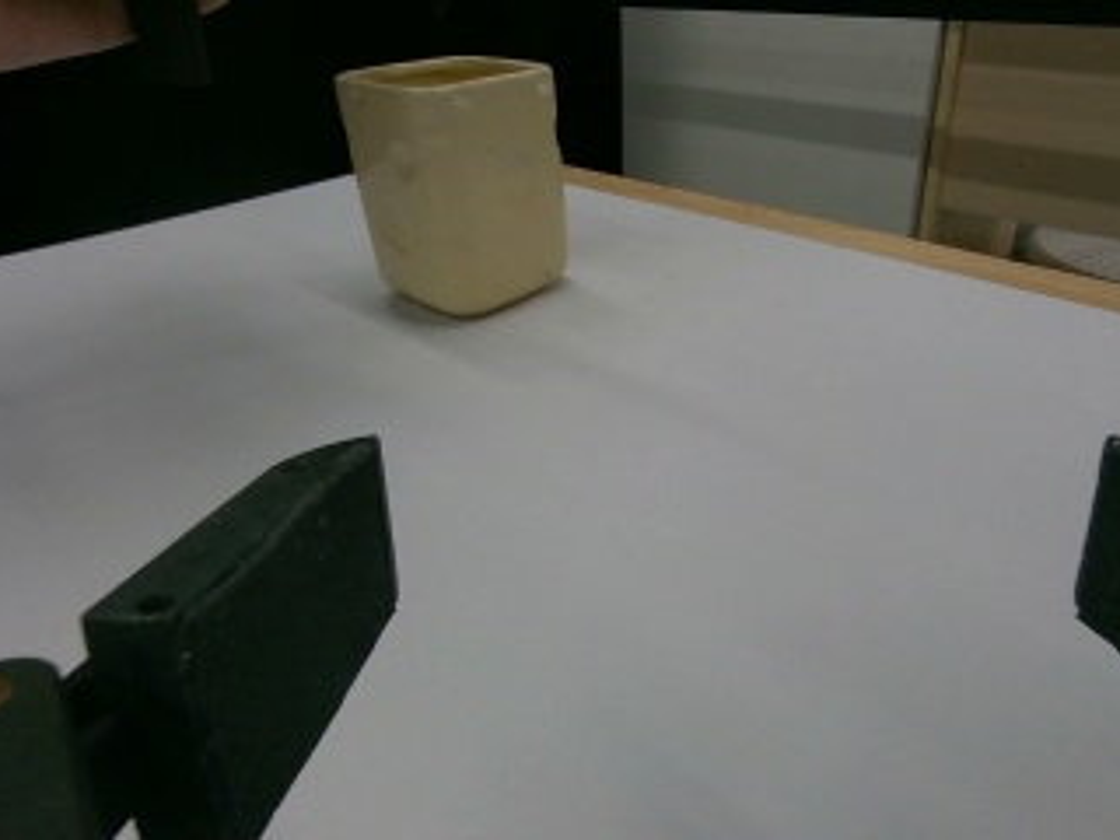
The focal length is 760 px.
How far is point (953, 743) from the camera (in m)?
0.178
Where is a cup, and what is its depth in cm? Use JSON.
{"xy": [449, 117], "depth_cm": 32.7}
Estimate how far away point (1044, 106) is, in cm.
127.1
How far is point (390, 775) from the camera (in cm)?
17.4
